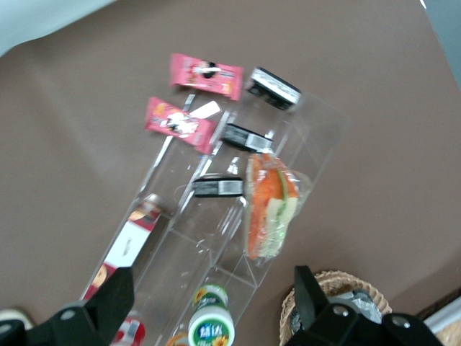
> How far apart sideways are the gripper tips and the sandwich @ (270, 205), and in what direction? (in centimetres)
It comes to 5.0 centimetres right.
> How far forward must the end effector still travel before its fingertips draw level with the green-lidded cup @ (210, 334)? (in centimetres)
15.2 centimetres or so.
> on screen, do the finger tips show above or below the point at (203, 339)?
In the photo, the finger tips are above the point at (203, 339).
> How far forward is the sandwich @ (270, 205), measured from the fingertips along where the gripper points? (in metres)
About 0.158 metres.
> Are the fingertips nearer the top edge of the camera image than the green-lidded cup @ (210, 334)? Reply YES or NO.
YES.
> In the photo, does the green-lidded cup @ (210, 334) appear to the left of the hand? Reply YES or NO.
YES
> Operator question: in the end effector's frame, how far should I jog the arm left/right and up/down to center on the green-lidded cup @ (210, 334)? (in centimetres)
Shift 1.8 centimetres left and 15.8 centimetres down.
